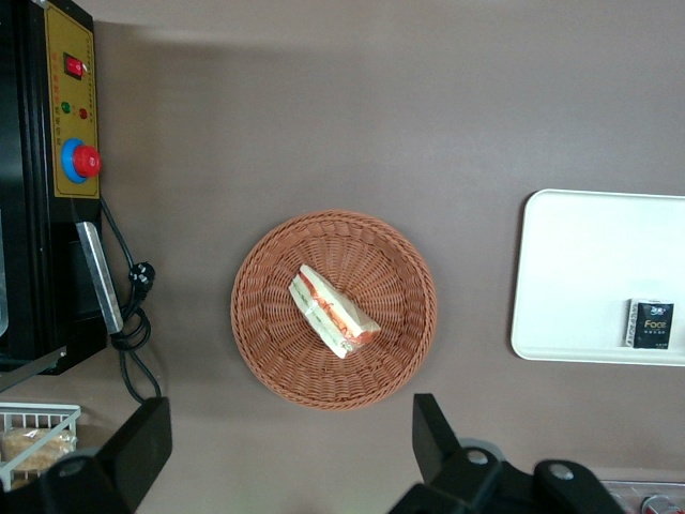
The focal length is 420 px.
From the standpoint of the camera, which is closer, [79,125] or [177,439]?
[79,125]

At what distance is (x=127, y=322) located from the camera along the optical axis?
2.114 ft

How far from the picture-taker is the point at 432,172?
619 mm

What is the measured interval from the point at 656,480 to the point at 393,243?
60.5 cm

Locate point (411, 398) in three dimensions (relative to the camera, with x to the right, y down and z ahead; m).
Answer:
(0.107, 0.220, 0.668)

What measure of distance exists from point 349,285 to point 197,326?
24.7cm

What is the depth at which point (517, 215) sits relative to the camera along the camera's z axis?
62.8 cm

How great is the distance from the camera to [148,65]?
0.597 metres

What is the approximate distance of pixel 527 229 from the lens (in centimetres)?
63.0

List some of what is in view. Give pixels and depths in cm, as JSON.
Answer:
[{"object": "red button", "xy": [80, 161], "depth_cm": 53.5}, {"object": "small black packet", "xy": [650, 323], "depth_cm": 63.0}, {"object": "sandwich", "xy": [333, 311], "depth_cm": 55.0}, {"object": "round reddish-brown basket", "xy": [269, 343], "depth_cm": 63.2}, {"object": "beige tray", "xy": [578, 278], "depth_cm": 64.2}]

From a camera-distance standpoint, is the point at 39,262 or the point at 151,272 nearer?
the point at 39,262

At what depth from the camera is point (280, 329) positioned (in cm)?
64.1

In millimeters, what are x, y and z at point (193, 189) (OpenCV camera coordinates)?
(-228, -110, 620)

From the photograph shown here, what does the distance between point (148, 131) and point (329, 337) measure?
40.3 cm

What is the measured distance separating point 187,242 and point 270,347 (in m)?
0.203

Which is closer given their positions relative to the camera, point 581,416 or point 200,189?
point 200,189

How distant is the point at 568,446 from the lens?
0.681m

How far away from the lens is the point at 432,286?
58.6 centimetres
